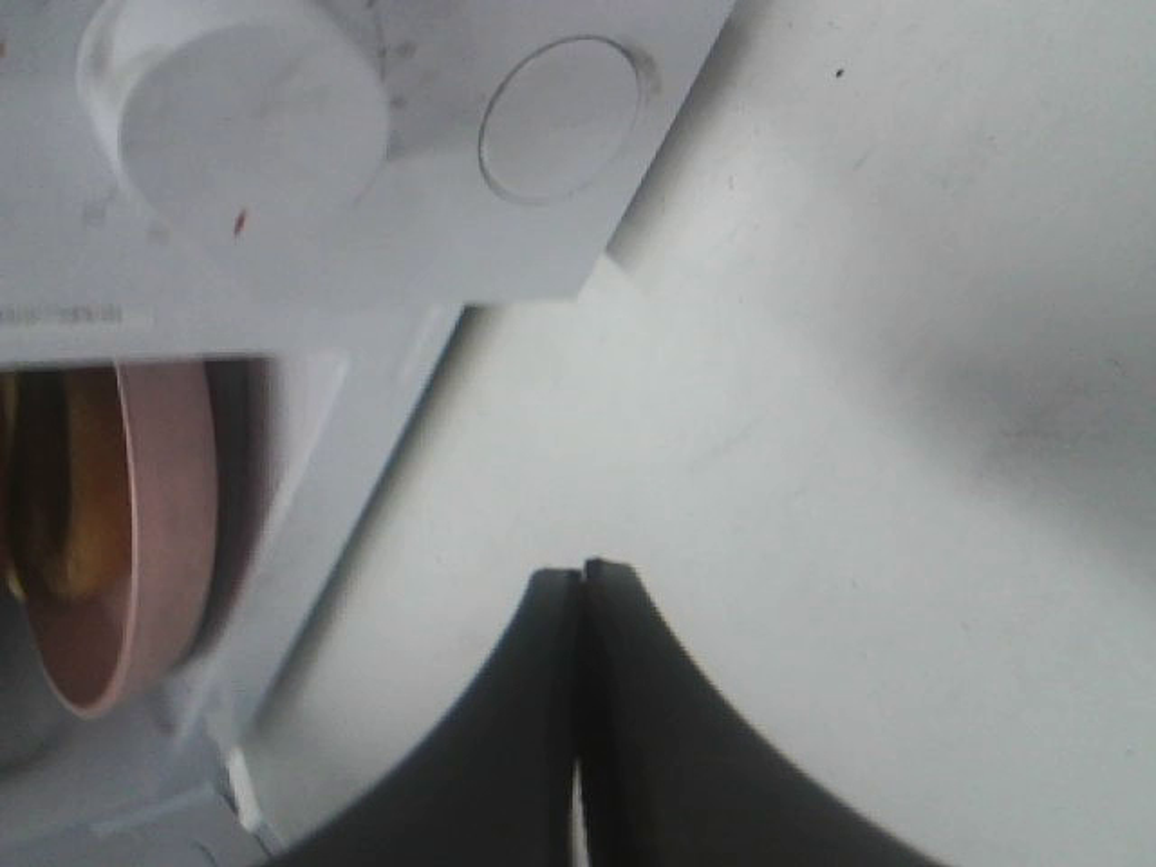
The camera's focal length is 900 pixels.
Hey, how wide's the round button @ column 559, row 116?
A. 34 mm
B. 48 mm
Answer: A. 34 mm
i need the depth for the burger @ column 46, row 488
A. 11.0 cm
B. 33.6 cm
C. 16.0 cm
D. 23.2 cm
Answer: B. 33.6 cm
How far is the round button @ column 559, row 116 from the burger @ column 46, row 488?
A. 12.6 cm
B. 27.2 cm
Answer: B. 27.2 cm
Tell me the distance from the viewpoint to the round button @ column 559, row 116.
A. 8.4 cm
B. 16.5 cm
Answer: B. 16.5 cm
